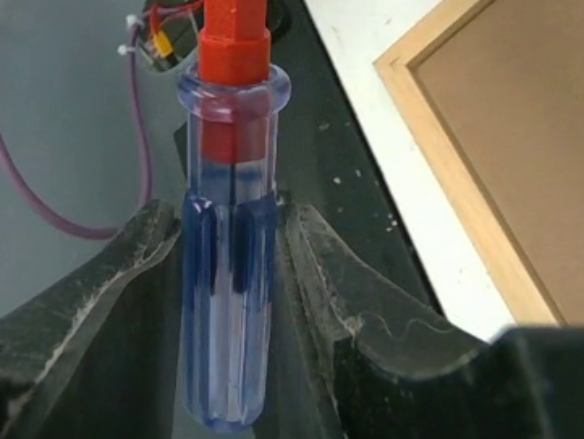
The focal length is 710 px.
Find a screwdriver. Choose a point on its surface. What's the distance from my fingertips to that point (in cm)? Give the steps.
Where the fingertips would meet: pixel (226, 215), depth ≈ 14.9 cm
Screwdriver: pixel (233, 88), depth ≈ 12.2 cm
Forward = object depth − fingertip depth = 12.2 − 14.9 = -2.7 cm
Right of the fingertips ≈ 0.2 cm
Down from the fingertips ≈ -2.5 cm
Distance = √(forward² + right² + down²) = √((-2.7)² + 0.2² + (-2.5)²) = 3.7 cm
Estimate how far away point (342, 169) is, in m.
0.392
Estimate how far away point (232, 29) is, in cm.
12.1
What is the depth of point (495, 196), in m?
0.317
